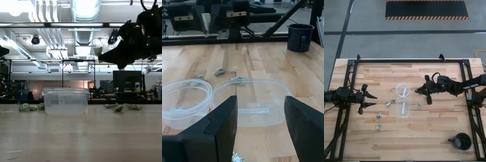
Is the fingertip distance to the bin located at (182,100) shorter than 26 in? Return JSON.

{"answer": true}

